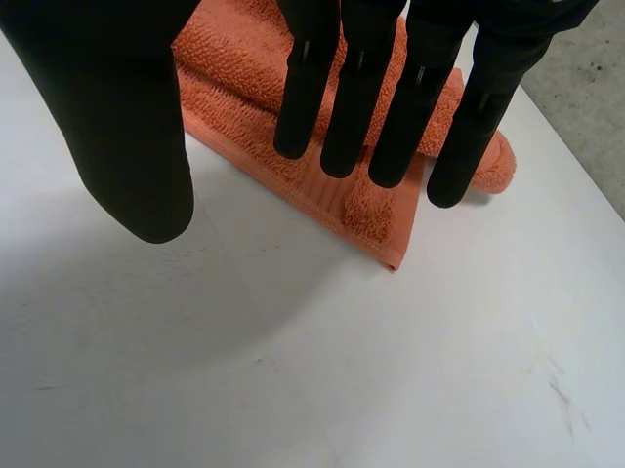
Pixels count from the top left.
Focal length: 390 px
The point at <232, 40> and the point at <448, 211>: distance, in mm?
Approximately 172 millimeters.

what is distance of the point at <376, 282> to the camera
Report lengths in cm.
Looks like 19.0 centimeters.

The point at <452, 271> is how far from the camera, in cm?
It's 23.0 centimeters away.

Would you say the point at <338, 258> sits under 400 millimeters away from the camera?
Yes

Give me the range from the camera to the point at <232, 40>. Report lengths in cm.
Around 18.1 centimeters.

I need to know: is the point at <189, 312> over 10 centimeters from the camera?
Yes

